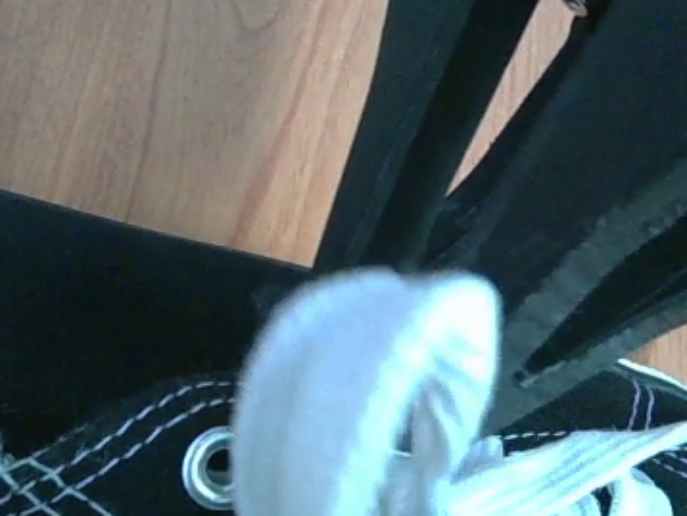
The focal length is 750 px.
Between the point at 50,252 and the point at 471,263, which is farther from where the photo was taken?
the point at 50,252

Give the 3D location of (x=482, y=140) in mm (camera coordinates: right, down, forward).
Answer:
(37, -31, 200)

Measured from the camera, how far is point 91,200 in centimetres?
15.7

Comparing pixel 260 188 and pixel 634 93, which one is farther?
pixel 260 188

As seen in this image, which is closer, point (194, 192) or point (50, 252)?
point (50, 252)

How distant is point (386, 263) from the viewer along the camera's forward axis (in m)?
0.087

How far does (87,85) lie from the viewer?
166mm

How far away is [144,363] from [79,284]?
16 mm

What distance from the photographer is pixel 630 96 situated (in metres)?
0.061

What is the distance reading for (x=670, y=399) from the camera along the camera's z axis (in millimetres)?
134

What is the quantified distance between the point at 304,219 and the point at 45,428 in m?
0.080

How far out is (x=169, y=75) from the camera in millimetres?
174

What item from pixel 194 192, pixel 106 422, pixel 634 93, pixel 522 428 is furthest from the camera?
pixel 194 192

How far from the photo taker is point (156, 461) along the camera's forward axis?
0.089 metres

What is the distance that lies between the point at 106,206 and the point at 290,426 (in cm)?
10.1

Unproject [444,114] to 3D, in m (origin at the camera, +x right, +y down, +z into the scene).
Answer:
(0.011, -0.015, 0.080)

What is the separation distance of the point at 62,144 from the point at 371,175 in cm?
10.0

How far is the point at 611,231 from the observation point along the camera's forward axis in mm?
65

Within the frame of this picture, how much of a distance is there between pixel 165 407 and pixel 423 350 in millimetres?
36

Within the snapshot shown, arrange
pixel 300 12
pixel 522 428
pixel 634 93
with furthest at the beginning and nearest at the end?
pixel 300 12, pixel 522 428, pixel 634 93

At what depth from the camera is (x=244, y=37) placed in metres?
0.185

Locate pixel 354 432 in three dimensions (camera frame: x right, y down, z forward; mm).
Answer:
(1, 16, 68)

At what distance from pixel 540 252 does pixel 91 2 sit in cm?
14.2
